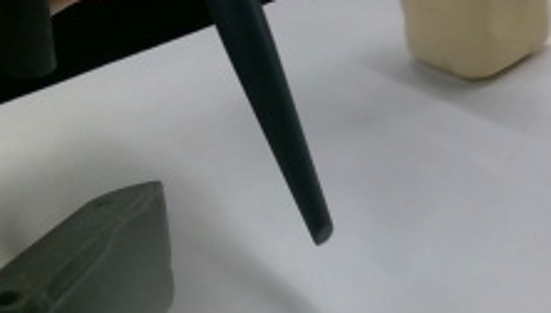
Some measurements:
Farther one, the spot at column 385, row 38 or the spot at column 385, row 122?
The spot at column 385, row 38
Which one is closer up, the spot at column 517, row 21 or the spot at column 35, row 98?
The spot at column 517, row 21
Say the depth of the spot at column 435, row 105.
33.1 centimeters
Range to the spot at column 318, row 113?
36.4 centimeters
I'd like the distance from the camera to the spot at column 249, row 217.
29.3 centimeters
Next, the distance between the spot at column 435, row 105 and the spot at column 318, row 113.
7.9 centimeters
